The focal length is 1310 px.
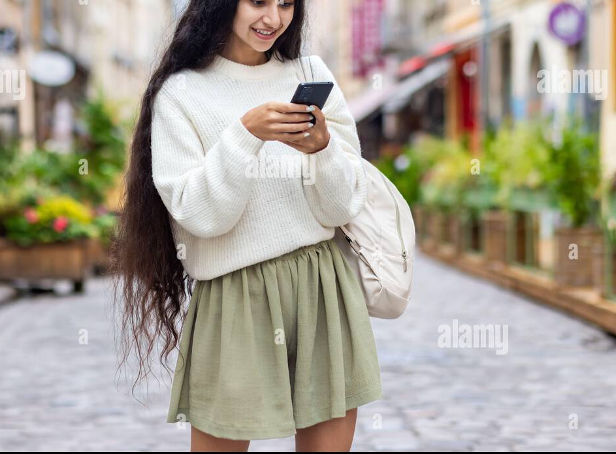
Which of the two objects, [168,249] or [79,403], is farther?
[79,403]

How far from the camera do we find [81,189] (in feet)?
53.9

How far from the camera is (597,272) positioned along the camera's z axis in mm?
10310

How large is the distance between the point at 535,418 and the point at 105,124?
1140cm

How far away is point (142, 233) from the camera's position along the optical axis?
3.18 meters

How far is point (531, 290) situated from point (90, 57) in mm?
34492

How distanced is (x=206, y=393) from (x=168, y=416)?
11cm

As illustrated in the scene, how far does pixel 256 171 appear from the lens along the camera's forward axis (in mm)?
3037

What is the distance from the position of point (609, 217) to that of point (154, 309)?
7.17 meters

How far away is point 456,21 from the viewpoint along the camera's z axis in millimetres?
26626

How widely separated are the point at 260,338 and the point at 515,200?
35.9 feet

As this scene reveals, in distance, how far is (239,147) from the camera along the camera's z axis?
2.87 meters

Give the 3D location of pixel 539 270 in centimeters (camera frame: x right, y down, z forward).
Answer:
(228, 43, 1305)

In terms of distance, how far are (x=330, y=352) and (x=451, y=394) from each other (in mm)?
4007

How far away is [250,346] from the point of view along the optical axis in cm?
302

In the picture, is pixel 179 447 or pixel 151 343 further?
pixel 179 447

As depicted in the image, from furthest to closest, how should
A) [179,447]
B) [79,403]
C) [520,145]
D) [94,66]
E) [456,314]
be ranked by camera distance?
[94,66] → [520,145] → [456,314] → [79,403] → [179,447]

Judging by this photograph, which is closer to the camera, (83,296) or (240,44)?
(240,44)

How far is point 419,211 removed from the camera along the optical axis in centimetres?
2190

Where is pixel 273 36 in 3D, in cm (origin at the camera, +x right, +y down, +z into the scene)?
(-8, -44, 305)

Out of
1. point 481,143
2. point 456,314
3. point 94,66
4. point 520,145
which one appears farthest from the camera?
point 94,66

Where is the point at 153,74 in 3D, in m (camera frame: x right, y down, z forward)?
(-0.38, -0.37, 3.18)

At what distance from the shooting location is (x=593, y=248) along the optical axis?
1046 centimetres
